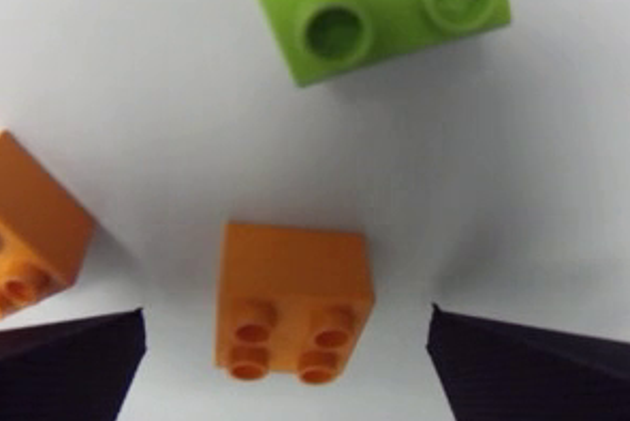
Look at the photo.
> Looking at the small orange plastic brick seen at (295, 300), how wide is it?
0.030 m.
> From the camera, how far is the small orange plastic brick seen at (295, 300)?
0.093 m.
